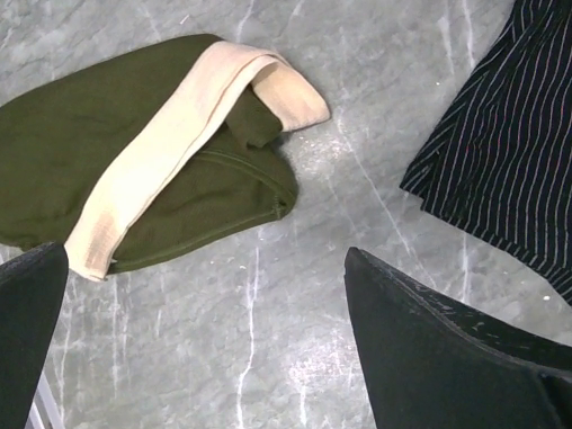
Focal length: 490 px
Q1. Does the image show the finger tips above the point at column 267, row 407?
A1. Yes.

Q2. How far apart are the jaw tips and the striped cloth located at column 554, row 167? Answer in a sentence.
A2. The striped cloth is 226 millimeters away.

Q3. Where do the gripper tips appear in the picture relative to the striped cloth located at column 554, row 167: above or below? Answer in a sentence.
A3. The gripper tips appear below the striped cloth located at column 554, row 167 in the picture.

